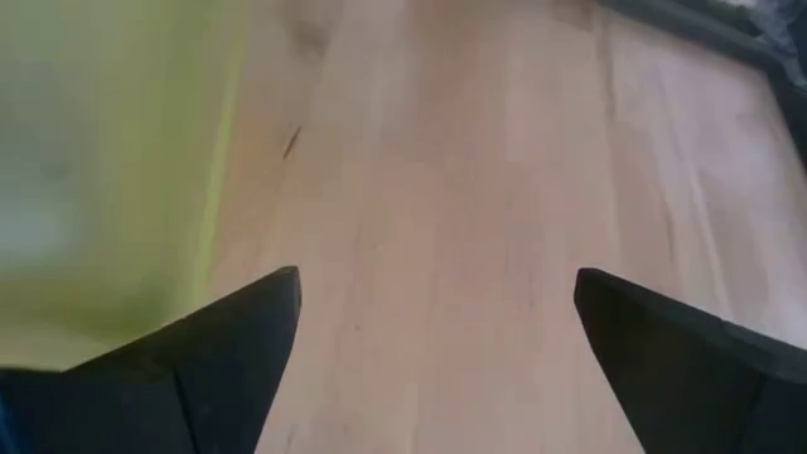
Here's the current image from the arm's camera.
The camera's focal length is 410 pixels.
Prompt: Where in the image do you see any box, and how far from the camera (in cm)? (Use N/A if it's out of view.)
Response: (102, 164), 20.7 centimetres

